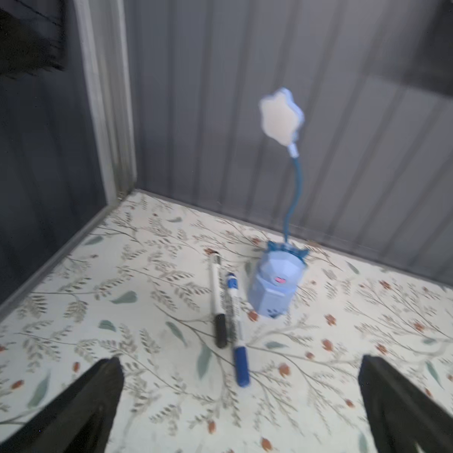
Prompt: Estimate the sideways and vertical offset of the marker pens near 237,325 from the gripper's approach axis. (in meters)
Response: 0.001 meters right, 0.159 meters down.

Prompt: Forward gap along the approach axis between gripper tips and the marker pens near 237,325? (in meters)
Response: ~0.168 meters.

